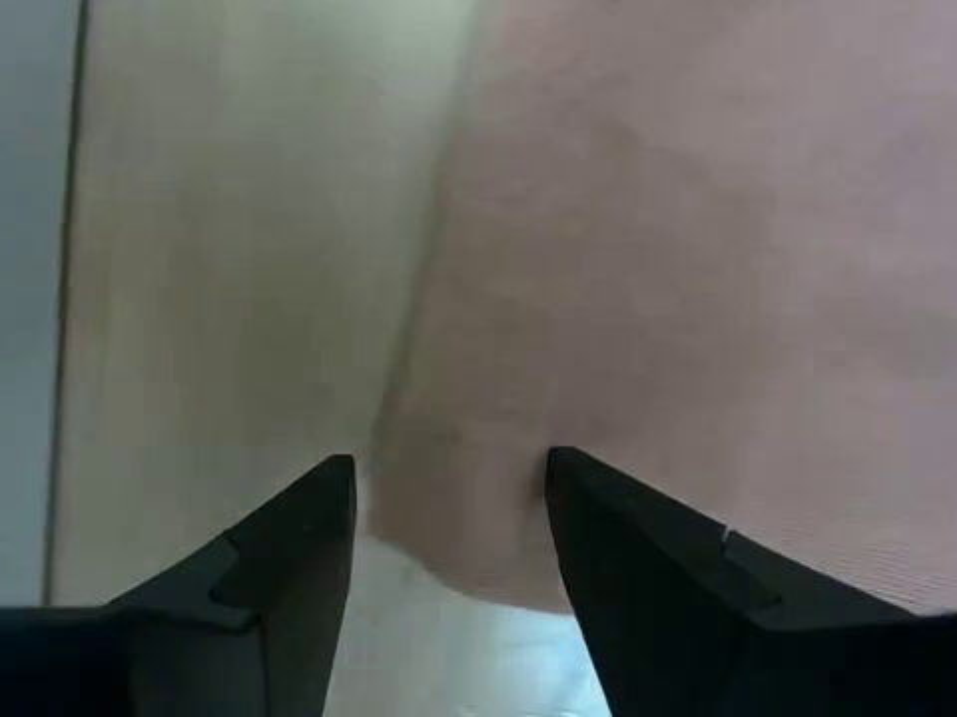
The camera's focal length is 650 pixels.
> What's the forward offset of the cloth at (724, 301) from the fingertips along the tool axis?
Close to 1.8 cm.
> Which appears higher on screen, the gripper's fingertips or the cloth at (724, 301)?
In the picture, the cloth at (724, 301) appears higher than the gripper's fingertips.
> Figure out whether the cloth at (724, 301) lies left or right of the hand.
I'd say right.
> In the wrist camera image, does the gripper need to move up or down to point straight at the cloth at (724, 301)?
The answer is up.
